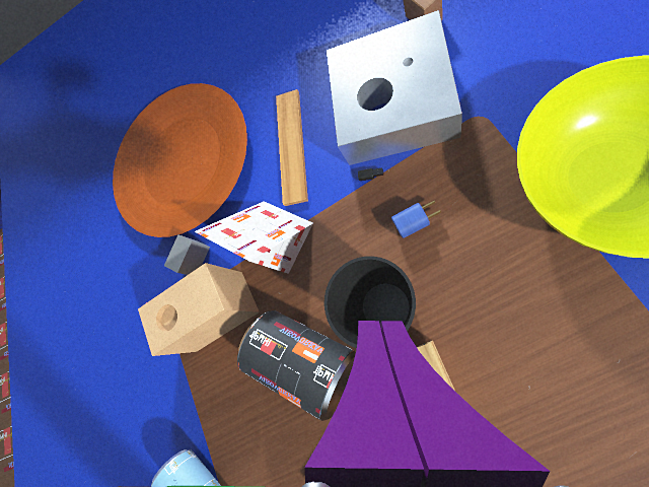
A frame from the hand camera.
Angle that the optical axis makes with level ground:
67 deg
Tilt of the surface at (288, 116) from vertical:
90 deg
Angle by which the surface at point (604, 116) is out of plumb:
53 deg
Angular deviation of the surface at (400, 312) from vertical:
90 deg
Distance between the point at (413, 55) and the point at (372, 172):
5 inches
